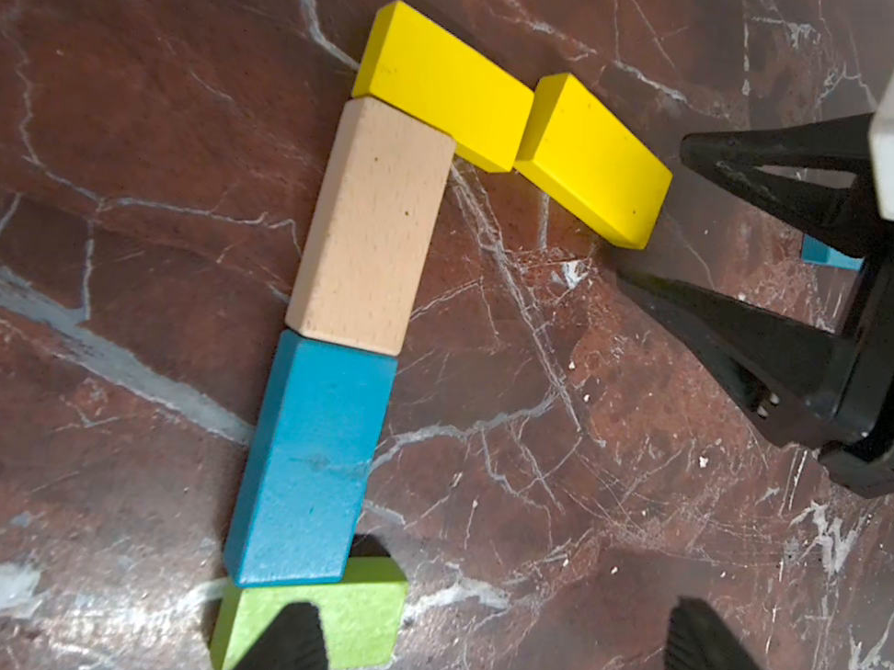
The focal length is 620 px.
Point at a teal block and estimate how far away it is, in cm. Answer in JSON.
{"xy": [309, 461], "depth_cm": 16.0}
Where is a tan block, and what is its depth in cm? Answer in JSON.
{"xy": [372, 232], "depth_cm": 16.2}
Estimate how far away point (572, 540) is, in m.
0.243
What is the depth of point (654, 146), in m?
0.243
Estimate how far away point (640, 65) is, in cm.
23.2
